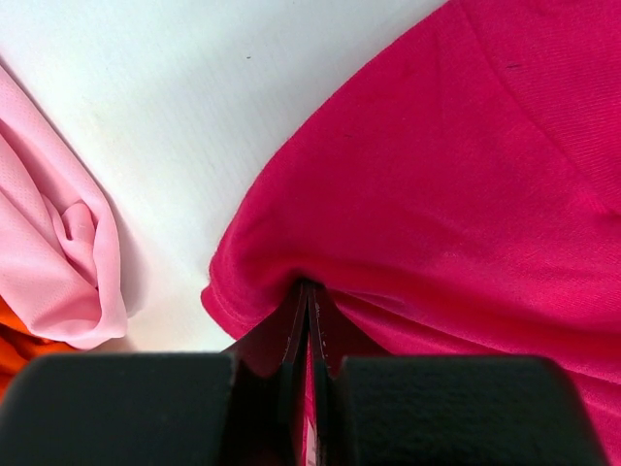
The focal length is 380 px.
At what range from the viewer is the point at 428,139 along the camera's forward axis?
4.37 inches

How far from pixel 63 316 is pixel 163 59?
12.2 cm

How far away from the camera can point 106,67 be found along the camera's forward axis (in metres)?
0.143

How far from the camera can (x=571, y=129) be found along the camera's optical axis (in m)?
0.099

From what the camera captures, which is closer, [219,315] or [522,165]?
[522,165]

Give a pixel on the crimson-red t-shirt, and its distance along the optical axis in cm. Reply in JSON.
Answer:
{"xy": [466, 194], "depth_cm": 11.4}

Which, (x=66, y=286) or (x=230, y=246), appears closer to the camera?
(x=230, y=246)

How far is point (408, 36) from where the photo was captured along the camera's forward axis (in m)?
0.100

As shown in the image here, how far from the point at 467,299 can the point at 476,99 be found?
6.3cm

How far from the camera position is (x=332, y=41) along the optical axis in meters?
0.106

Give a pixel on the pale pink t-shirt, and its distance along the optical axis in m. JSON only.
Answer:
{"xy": [53, 243], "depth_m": 0.176}

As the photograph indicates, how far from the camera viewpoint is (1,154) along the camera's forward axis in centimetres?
16.9

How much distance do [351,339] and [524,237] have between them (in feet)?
0.214

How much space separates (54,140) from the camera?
169mm

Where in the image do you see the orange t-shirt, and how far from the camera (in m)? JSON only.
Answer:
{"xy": [12, 342], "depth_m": 0.188}

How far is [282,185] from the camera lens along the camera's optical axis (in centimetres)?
13.0

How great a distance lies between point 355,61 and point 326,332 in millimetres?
74

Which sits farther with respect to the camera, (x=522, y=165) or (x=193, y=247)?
(x=193, y=247)

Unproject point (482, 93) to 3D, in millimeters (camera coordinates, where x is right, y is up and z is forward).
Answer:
(46, 39, 102)

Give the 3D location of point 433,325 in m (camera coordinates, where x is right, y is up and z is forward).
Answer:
(0.042, -0.030, 0.134)
